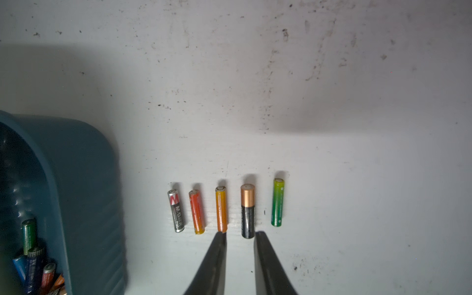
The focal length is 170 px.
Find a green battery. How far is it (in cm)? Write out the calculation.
Pixel: (279, 183)
Edges: (276, 226), (279, 178)
Span in the image = sqrt((279 - 276)^2 + (226 - 178)^2) = 48 px
Physical span: about 4.5 cm
Depth = focal length * physical span / span in the image = 170 * 4.5 / 48 = 15.9 cm
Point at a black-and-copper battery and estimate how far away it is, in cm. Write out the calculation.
Pixel: (248, 188)
Edges: (247, 184), (247, 238)
Span in the image = 238 - 184 = 54 px
Physical span: about 5.0 cm
Depth = focal length * physical span / span in the image = 170 * 5.0 / 54 = 15.7 cm
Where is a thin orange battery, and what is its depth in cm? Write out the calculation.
Pixel: (195, 201)
Edges: (194, 189), (199, 234)
Span in the image = sqrt((199 - 194)^2 + (234 - 189)^2) = 45 px
Physical span: about 4.5 cm
Depth = focal length * physical span / span in the image = 170 * 4.5 / 45 = 17.0 cm
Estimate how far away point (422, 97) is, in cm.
13.6
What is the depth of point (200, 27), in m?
0.146
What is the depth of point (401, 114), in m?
0.140
